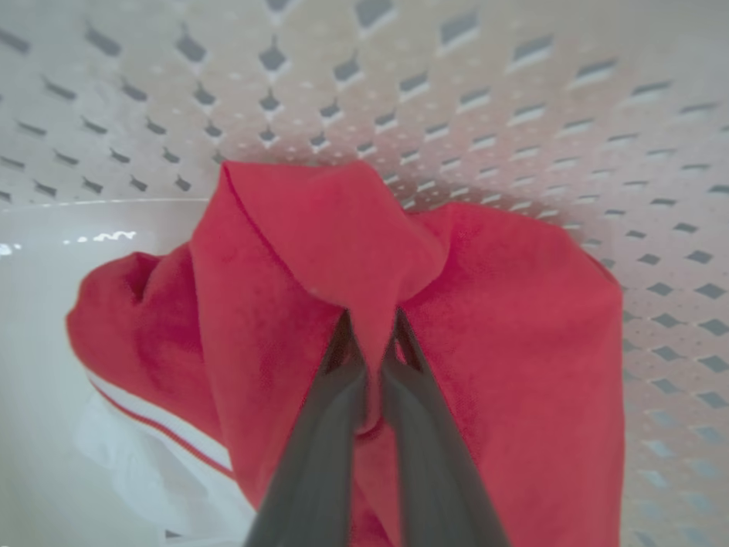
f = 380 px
the point at <99, 178> ↔ the point at <26, 487> distance (m) = 0.100
the point at <99, 178> distance from viewpoint (m) = 0.099
sensor-to-point at <83, 464> distance (m) = 0.122
range to the point at <1, 507> (m) = 0.117
the point at <162, 172> depth (from camera) (m) = 0.101
the point at <185, 219> distance from lens (m) = 0.116
